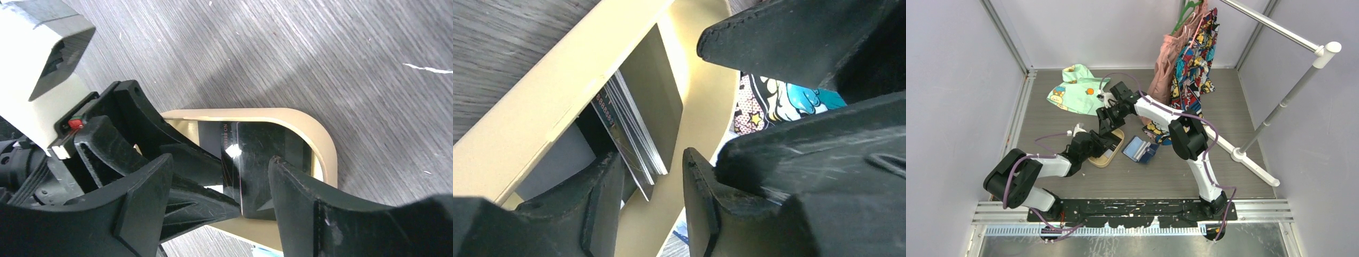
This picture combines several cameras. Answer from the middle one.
Which is farther from the spot the photo was taken from, the tan oval tray @ x=537, y=122 or the colourful fabric @ x=776, y=105? Answer: The colourful fabric, by depth.
More than 0.1 meters between the camera and pixel x=818, y=141? Yes or no? Answer: no
Between the colourful fabric @ x=776, y=105 and the tan oval tray @ x=537, y=122, how far is it (m)? Answer: About 0.291 meters, straight-line.
From where this photo was taken, how far away is pixel x=742, y=161 (m)? Answer: Pixel x=742, y=161 sits about 0.075 meters away.
the camera and pixel x=456, y=110 less than 0.06 meters apart? Yes or no? Answer: no
What is the distance between the camera and pixel x=653, y=73 (m)? Answer: 0.155 meters or so.
